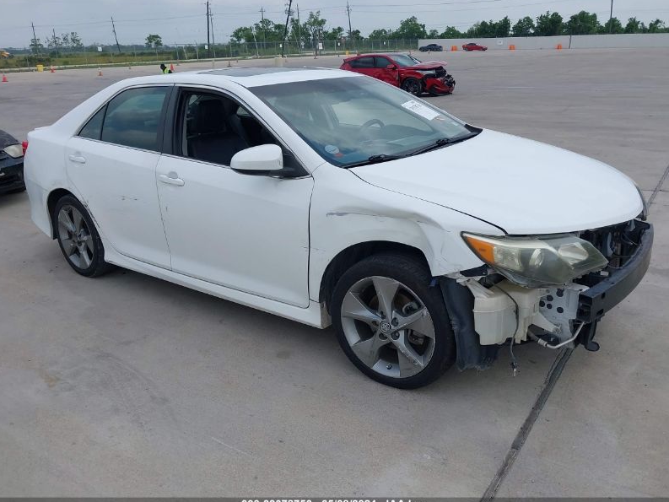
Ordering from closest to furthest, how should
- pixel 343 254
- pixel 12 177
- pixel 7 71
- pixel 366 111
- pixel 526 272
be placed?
pixel 526 272, pixel 343 254, pixel 366 111, pixel 12 177, pixel 7 71

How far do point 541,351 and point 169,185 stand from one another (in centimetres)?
254

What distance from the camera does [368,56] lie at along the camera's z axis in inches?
845

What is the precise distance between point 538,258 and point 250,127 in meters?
1.98

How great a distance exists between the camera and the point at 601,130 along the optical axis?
1109 centimetres

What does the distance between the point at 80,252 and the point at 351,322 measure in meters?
2.78

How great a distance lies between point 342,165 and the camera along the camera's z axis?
3372 millimetres

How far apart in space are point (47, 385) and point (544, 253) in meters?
2.81

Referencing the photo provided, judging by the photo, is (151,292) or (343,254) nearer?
(343,254)

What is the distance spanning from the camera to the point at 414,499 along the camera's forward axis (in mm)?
2590

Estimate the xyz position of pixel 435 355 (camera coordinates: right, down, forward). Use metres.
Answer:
(0.51, 0.52, 3.10)

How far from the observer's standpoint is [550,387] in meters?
3.33

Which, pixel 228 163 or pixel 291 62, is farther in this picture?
pixel 291 62

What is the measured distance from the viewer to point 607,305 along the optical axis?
2.93m

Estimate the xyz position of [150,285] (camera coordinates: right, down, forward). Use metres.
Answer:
(-1.47, 0.28, 4.96)

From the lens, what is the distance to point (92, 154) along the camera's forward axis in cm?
460

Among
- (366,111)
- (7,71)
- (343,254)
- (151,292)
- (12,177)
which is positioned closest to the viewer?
(343,254)

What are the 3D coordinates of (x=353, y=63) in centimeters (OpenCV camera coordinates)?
(70, -672, 2215)

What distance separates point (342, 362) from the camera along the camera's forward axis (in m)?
3.70

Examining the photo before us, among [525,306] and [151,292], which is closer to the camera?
[525,306]

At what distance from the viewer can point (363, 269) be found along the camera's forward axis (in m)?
3.22

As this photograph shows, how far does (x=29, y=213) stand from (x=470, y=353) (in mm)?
6127

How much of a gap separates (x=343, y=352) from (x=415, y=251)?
897 millimetres
